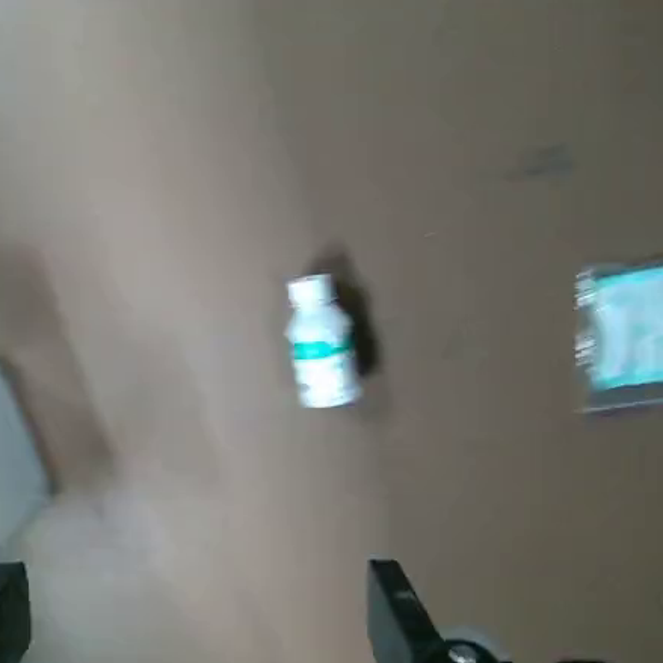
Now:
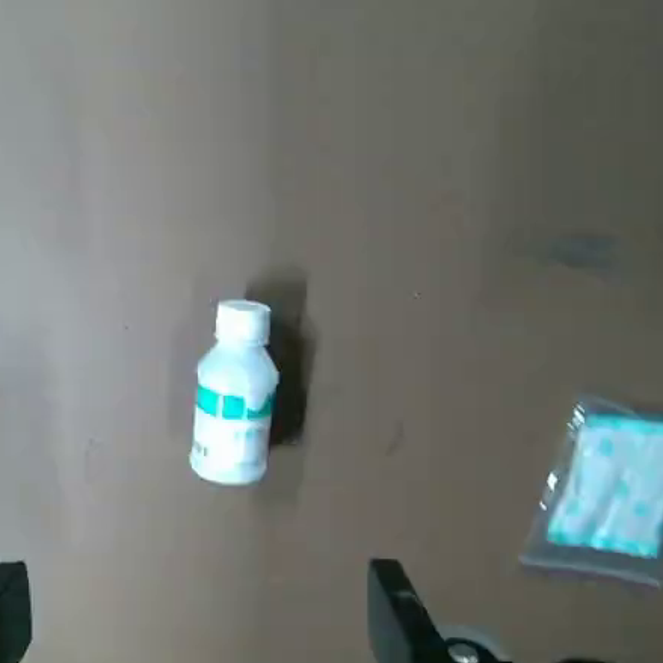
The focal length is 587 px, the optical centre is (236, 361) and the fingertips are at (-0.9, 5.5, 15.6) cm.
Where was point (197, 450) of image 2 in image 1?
[302, 389]
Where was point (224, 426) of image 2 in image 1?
[317, 363]
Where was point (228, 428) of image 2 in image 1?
[321, 364]
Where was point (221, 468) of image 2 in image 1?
[325, 396]
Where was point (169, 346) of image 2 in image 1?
[263, 325]
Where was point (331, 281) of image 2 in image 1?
[367, 243]
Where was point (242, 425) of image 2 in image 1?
[330, 359]
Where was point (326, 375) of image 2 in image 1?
[386, 311]
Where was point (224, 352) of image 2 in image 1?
[302, 314]
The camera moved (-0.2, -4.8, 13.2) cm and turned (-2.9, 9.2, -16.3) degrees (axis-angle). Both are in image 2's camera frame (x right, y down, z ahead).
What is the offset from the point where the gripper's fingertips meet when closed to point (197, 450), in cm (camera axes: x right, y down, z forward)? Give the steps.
Same point in image 1: (302, 389)
Lens distortion: small
With the camera's turn undone = (302, 389) rotated by (2.9, -9.2, 16.3) degrees = (202, 364)
Disparity in y = 364 - 450 = -86 px
Pixels from centre = 364 - 361 = 3 px
Depth = (focal length * move down - pixels from centre * move ahead) / disparity = (587 * (-4.8) - 3 * 13.2) / (-86) = (-2817.6 - 39.6) / (-86) = -2857.2 / (-86) = 33.2 cm
Right of the camera = (x - centre x) * depth / focal length = (197 - 236) * 33.2 / 587 = -2.2 cm
Down from the camera = (y - centre y) * depth / focal length = (450 - 361) * 33.2 / 587 = 5.0 cm
From the fingertips = (right, down, depth) - fingertips = (-2.2, 5.0, 33.2) - (-0.9, 5.5, 15.6) = (-1.3, -0.5, 17.6) cm
Would the fingertips close on that exact spot? no
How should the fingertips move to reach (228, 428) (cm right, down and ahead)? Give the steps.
Same point in image 1: (321, 364)
Lens distortion: small
With the camera's turn undone = (321, 364) rotated by (2.9, -9.2, 16.3) degrees = (227, 345)
Disparity in y = 345 - 428 = -83 px
Pixels from centre = 345 - 361 = -16 px
Depth = (focal length * move down - pixels from centre * move ahead) / disparity = (587 * (-4.8) - (-16) * 13.2) / (-83) = (-2817.6 - (-211.2)) / (-83) = -2606.4 / (-83) = 31.4 cm
Right of the camera = (x - centre x) * depth / focal length = (228 - 236) * 31.4 / 587 = -0.4 cm
Down from the camera = (y - centre y) * depth / focal length = (428 - 361) * 31.4 / 587 = 3.6 cm
From the fingertips = (right, down, depth) - fingertips = (-0.4, 3.6, 31.4) - (-0.9, 5.5, 15.6) = (0.5, -1.9, 15.8) cm
Would the fingertips close on that exact spot? no
